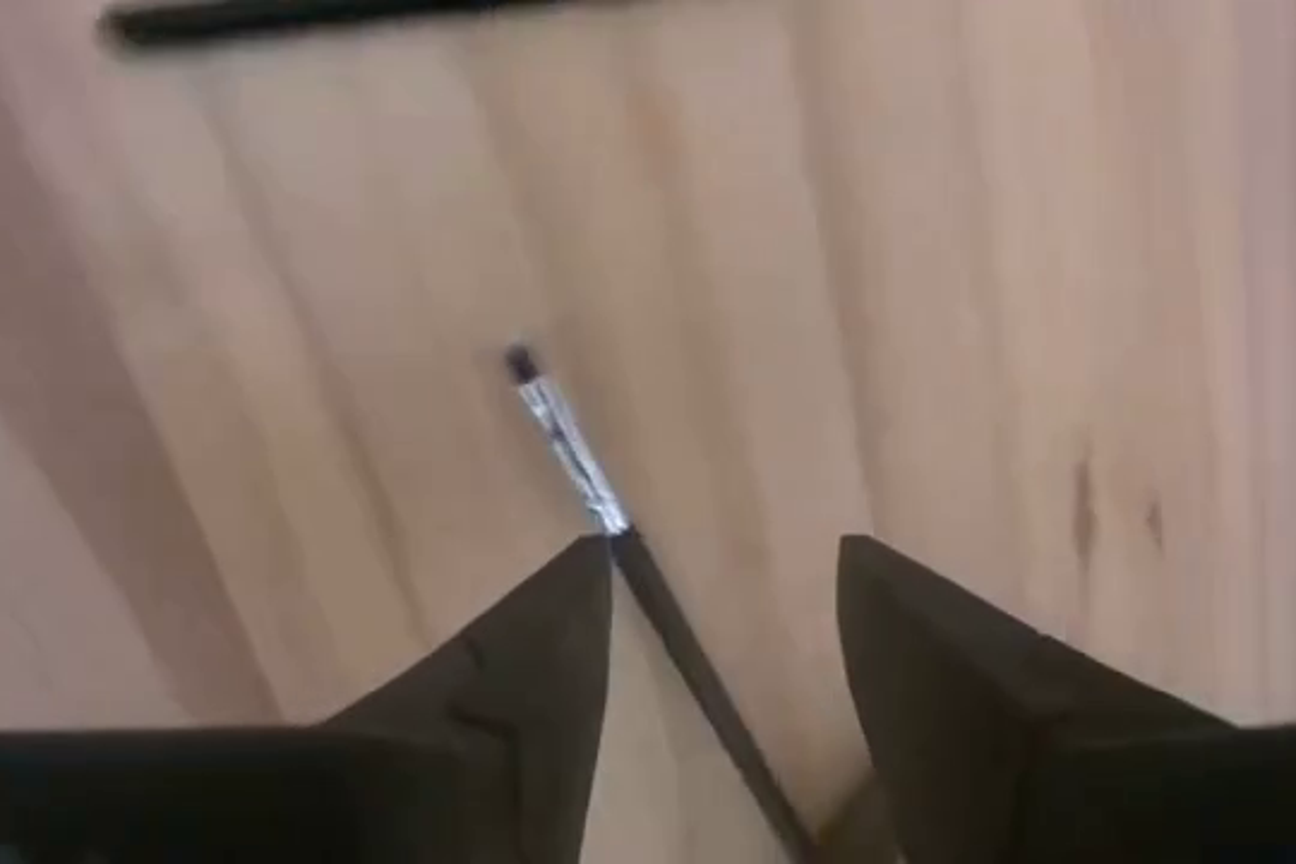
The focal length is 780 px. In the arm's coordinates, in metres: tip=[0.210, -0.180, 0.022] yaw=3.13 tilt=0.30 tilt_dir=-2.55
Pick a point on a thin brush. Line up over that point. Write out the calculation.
Thin brush: pixel (577, 459)
Spot straight below the gripper: (667, 504)
Error right in the image ≈ -0.016 m
Error up in the image ≈ 0.010 m
Image right, in the arm's axes = (cos(yaw), sin(yaw)) = (cos(3.13), sin(3.13)) = (-1.000, 0.012)
Image up, in the arm's axes = (-sin(yaw), cos(yaw)) = (-0.012, -1.000)
Move = error right × image right + error up × image up = -0.016 × (-1.000, 0.012) + 0.010 × (-0.012, -1.000) = (0.016, -0.010) m
New position = tip + move = (0.210, -0.180) + (0.016, -0.010) = (0.226, -0.190) m
Length of the move = √(0.016² + (-0.010)²) = 0.019 m
Lined up before moving (within 0.02 m)? 0.019 < 0.02, so yes
